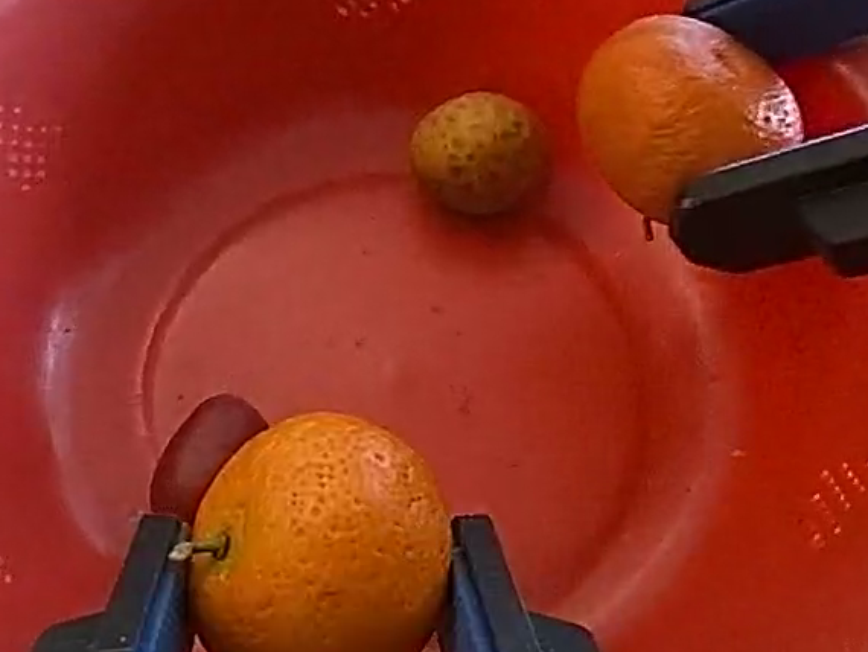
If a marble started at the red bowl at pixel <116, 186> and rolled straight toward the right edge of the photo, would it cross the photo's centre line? yes
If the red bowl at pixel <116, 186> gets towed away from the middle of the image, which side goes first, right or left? left
